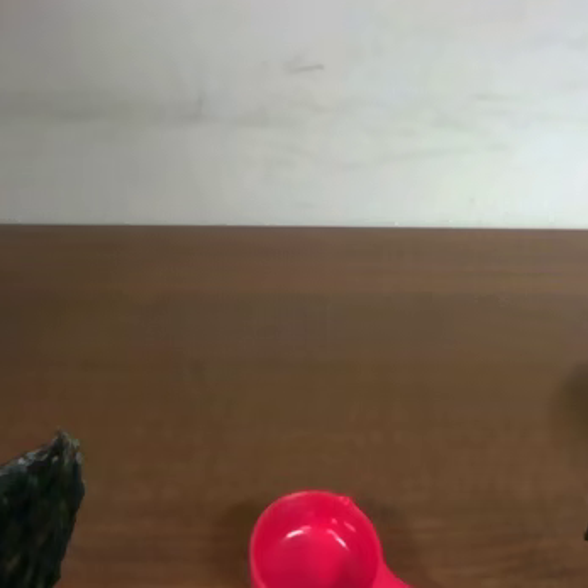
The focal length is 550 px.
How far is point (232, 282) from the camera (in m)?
0.521
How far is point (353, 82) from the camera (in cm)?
56.2
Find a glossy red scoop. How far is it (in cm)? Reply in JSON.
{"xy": [314, 551], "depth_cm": 26.4}
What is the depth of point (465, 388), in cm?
38.7
